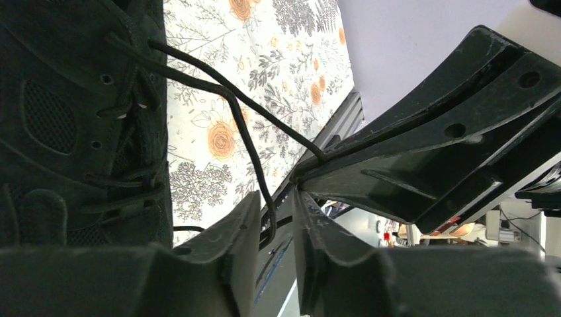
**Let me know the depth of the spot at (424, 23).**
About 59.7 centimeters

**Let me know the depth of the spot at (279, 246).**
About 39.5 centimeters

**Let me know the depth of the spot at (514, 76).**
About 12.2 centimeters

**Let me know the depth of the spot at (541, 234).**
About 77.7 centimeters

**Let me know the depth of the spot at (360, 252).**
About 7.0 centimeters

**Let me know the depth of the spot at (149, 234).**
About 15.6 centimeters

